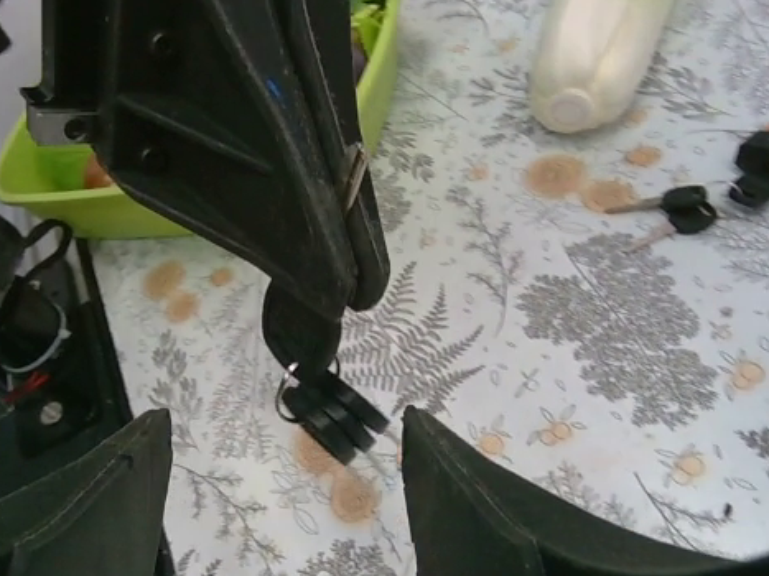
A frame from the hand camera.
Quick one: lateral offset from the jaws to the key at (692,196), in metres? A rough figure will do. Answer: Right 0.23 m
How far ahead along the tool axis is the key at (692,196) from the TCP, in metres? A rough figure will do. Answer: 0.22 m
